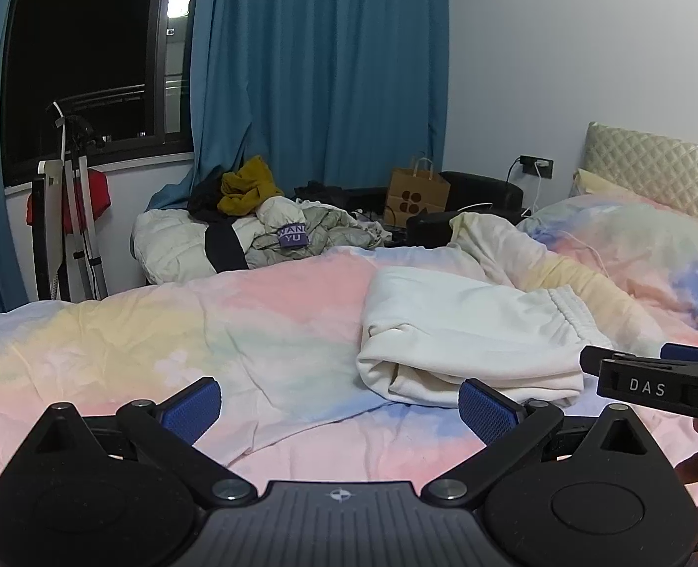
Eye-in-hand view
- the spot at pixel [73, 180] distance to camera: 1.07 meters
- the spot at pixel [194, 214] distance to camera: 1.30 meters
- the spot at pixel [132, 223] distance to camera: 1.50 meters
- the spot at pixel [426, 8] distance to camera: 1.73 meters
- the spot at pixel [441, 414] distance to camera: 0.42 meters
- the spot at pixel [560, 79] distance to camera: 1.34 meters
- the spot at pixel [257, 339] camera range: 0.54 meters
